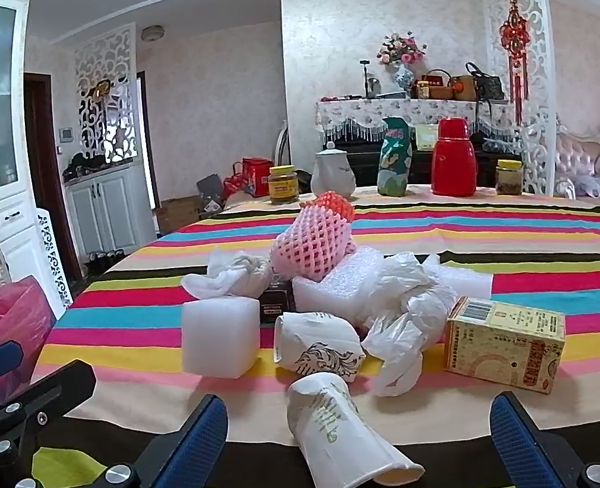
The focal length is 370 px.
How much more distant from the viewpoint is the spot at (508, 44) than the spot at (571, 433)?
~6.9 ft
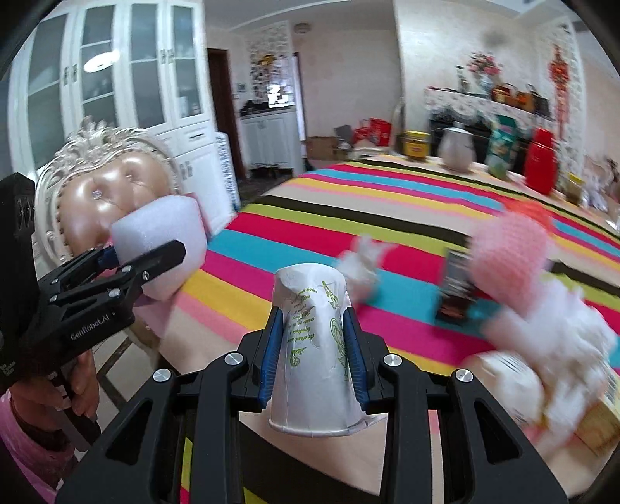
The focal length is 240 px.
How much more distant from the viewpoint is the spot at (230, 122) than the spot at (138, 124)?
~5.8 ft
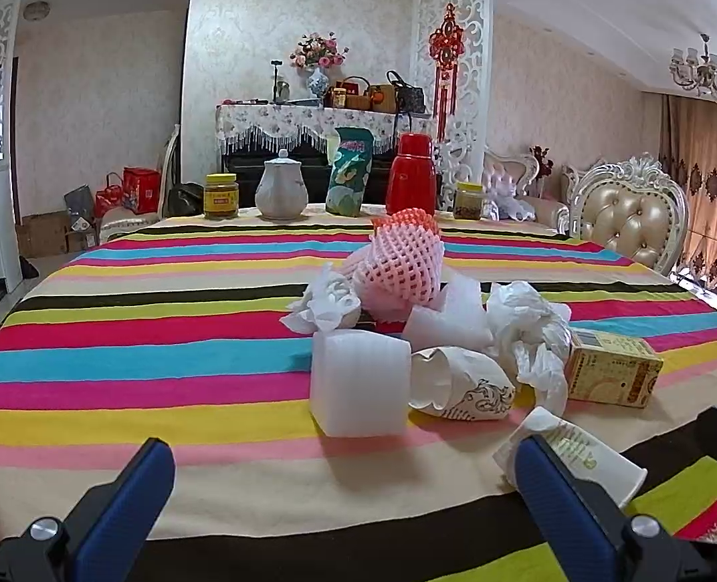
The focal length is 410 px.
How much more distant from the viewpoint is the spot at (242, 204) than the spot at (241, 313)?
~6.3 ft
